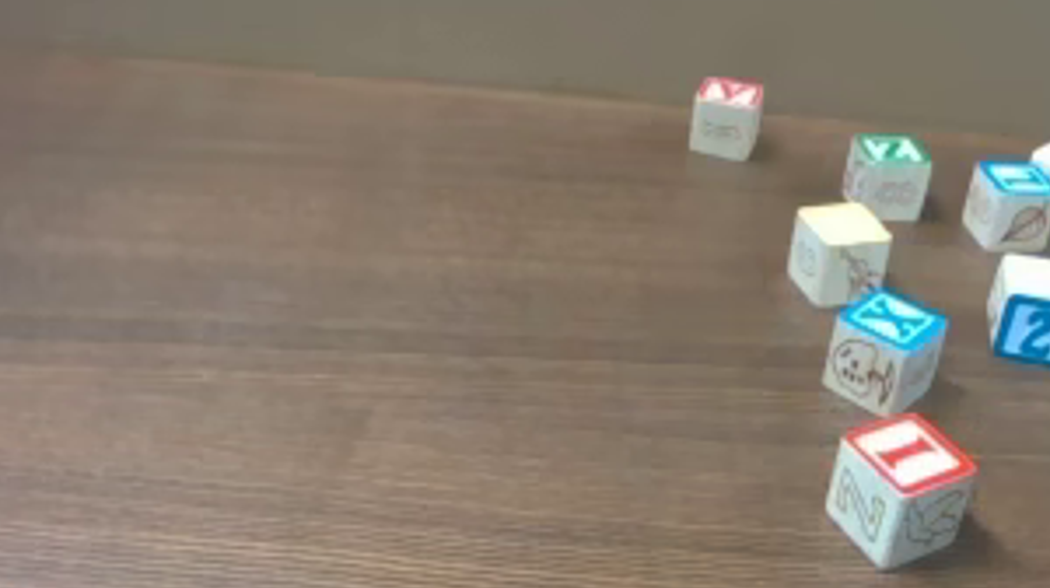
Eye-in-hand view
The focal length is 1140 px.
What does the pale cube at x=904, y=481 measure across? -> My estimate is 4.6 cm.
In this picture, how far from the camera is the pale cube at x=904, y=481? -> It's about 32.7 cm away.
